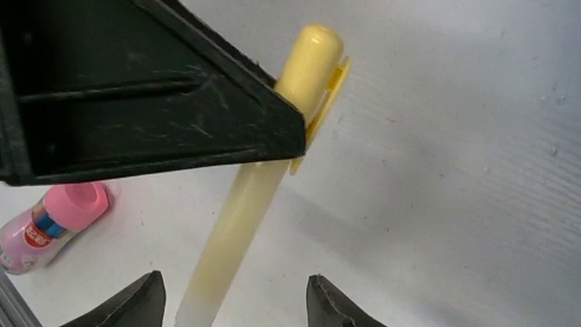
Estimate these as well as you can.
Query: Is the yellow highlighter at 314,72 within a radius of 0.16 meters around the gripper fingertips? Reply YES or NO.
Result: YES
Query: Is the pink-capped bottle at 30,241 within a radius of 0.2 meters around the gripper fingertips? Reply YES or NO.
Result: NO
